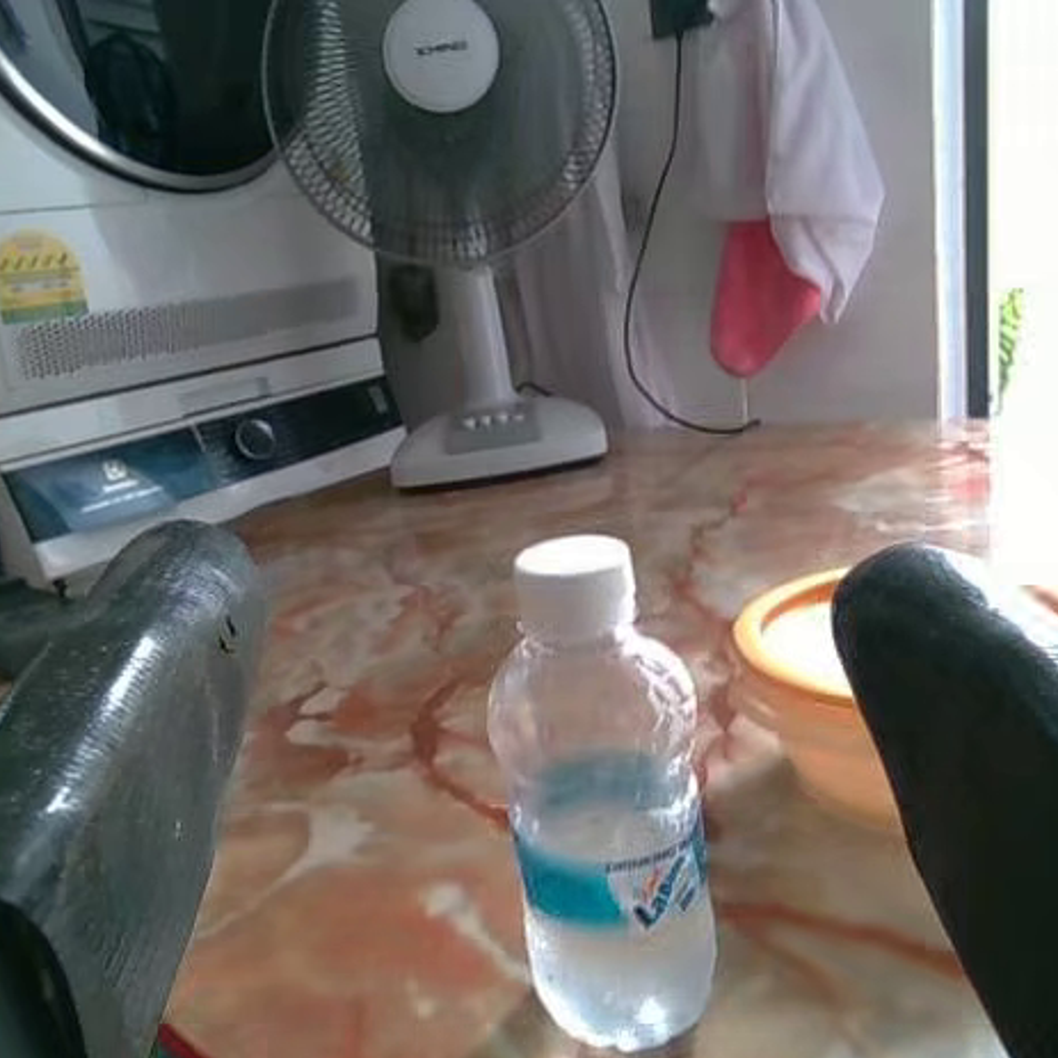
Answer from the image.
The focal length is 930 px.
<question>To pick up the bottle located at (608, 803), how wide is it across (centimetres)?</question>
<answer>5.0</answer>
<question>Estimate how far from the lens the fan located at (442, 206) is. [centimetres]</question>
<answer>97.0</answer>
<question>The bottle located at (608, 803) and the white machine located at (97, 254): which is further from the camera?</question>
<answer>white machine</answer>
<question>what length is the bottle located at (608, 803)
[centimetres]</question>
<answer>13.9</answer>
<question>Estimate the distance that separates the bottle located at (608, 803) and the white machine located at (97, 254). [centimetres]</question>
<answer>97.6</answer>
